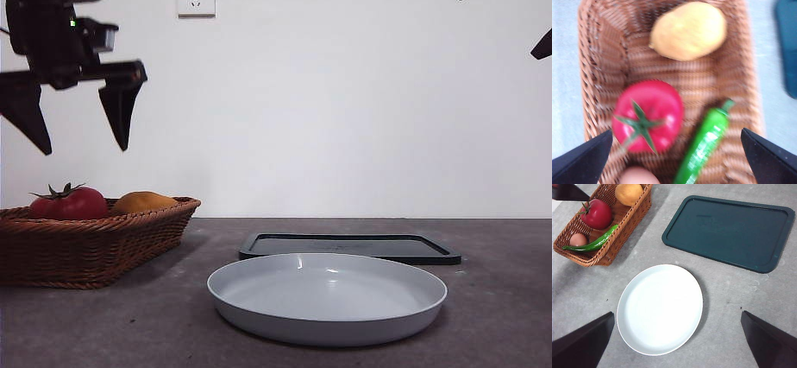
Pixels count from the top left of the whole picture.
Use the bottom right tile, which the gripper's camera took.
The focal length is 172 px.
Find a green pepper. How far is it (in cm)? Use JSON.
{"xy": [592, 244], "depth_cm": 45.4}
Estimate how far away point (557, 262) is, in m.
0.533
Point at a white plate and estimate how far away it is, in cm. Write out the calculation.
Position in the image: (660, 308)
Edge pixels: (633, 349), (686, 270)
Apparent size = √((686 - 633)² + (349 - 270)²) = 95 px
Physical size ≈ 18.3 cm
Distance = focal length · physical size / apparent size = 172 · 18.3 / 95 = 33.1 cm
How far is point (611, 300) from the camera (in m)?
0.408
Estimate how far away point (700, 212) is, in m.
0.441
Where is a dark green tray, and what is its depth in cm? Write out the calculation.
Position in the image: (730, 231)
Edge pixels: (675, 213), (785, 243)
Apparent size = √((785 - 675)² + (243 - 213)²) = 114 px
Physical size ≈ 26.8 cm
Distance = focal length · physical size / apparent size = 172 · 26.8 / 114 = 40.4 cm
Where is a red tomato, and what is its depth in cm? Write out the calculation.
Position in the image: (596, 213)
Edge pixels: (588, 226), (605, 202)
Apparent size = √((605 - 588)² + (226 - 202)²) = 29 px
Physical size ≈ 8.3 cm
Distance = focal length · physical size / apparent size = 172 · 8.3 / 29 = 49.2 cm
